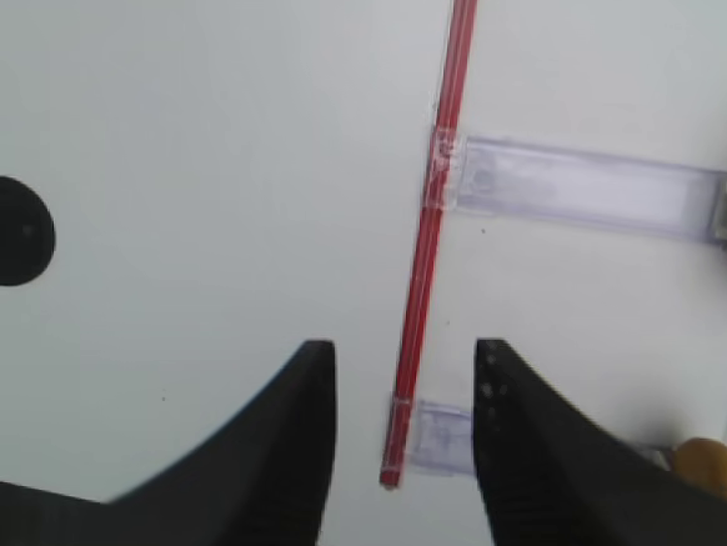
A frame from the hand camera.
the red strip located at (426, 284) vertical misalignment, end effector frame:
61 mm down
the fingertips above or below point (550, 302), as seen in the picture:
below
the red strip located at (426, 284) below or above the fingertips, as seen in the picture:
above
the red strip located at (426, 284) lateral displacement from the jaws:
13 mm right
